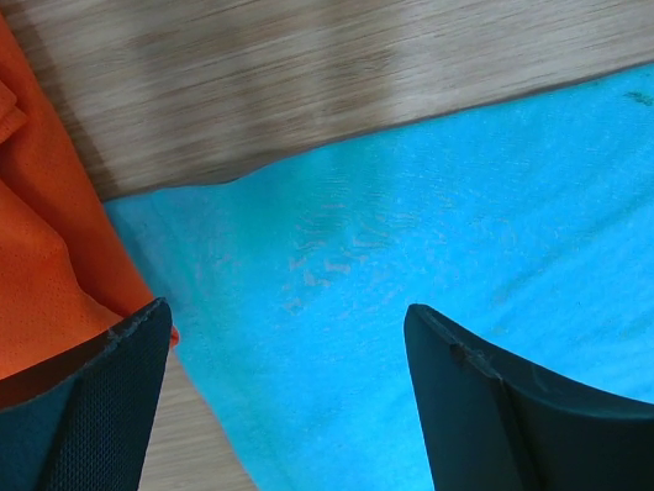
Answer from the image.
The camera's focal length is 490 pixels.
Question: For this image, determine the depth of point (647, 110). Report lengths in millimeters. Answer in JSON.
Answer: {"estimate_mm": 160}

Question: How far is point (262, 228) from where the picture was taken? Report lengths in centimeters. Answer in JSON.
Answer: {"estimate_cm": 17.3}

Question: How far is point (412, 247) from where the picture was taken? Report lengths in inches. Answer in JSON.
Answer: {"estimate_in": 7.2}

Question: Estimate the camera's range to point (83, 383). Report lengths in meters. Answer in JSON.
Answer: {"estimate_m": 0.084}

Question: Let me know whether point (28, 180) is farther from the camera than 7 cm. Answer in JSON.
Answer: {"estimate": true}

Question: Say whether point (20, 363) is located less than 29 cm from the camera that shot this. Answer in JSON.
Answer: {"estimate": true}

